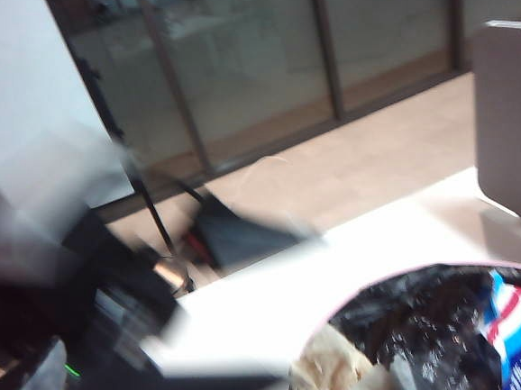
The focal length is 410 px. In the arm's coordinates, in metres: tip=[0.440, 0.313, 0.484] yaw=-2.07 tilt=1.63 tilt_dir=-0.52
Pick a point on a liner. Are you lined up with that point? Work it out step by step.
Liner: pixel (419, 318)
Where the gripper would land if it went straight down: below the image
Offset right in the image ≈ 0.079 m
Offset up in the image ≈ 0.176 m
Image right, in the arm's axes = (cos(yaw), sin(yaw)) = (cos(-2.07), sin(-2.07)) = (-0.479, -0.878)
Image up, in the arm's axes = (-sin(yaw), cos(yaw)) = (0.878, -0.479)
Move = offset right * image right + offset up * image up = 0.079 * (-0.479, -0.878) + 0.176 * (0.878, -0.479) = (0.117, -0.154) m
New position = tip + move = (0.440, 0.313) + (0.117, -0.154) = (0.557, 0.159) m
Distance to move = sqrt(0.117^2 + (-0.154)^2) = 0.193 m
Lined up (within 0.02 m)? 0.193 >= 0.02, so no
